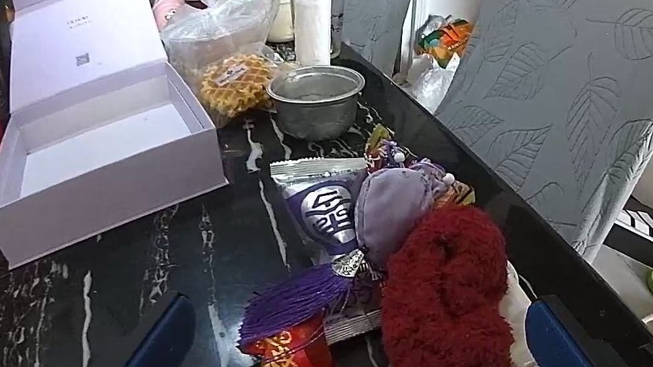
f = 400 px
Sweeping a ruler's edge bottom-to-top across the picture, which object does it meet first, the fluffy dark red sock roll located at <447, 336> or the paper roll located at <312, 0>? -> the fluffy dark red sock roll
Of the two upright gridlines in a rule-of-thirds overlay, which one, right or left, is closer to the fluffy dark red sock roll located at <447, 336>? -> right
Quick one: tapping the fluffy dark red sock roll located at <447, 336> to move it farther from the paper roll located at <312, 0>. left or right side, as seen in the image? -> left
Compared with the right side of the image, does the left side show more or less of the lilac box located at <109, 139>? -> more
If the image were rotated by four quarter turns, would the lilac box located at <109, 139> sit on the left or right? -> left
